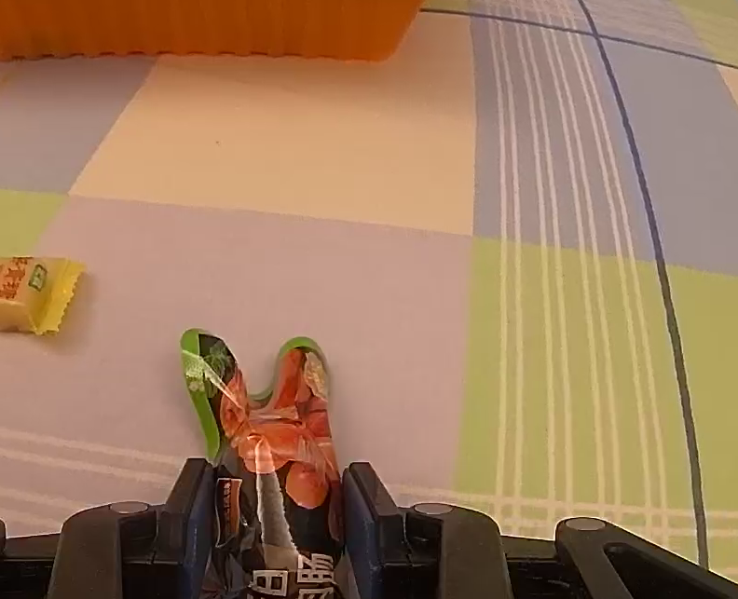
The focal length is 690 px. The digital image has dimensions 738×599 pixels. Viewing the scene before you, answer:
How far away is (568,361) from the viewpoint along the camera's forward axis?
0.210 m

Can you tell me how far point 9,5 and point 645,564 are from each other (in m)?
0.312

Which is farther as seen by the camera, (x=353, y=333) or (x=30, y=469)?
(x=353, y=333)

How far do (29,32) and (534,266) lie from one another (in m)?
0.245

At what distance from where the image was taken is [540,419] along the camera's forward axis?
0.195 metres

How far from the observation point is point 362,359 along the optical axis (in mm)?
204

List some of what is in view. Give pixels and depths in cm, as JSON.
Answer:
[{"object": "sausage packet", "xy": [275, 487], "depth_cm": 13.0}]

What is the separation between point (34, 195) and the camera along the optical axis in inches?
9.31

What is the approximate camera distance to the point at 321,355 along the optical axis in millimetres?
189

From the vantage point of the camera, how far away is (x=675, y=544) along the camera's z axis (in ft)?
0.562

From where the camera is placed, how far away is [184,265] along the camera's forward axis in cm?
22.0

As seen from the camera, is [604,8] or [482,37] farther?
[604,8]

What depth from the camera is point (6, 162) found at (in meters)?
0.248

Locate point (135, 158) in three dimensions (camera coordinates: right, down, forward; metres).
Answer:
(-0.089, -0.055, 0.254)

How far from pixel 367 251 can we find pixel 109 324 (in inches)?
3.42

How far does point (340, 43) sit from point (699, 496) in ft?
0.770

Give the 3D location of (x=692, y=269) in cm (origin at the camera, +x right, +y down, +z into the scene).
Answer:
(12.2, -1.1, 24.3)

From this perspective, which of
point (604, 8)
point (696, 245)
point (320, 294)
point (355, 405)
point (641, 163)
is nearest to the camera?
point (355, 405)
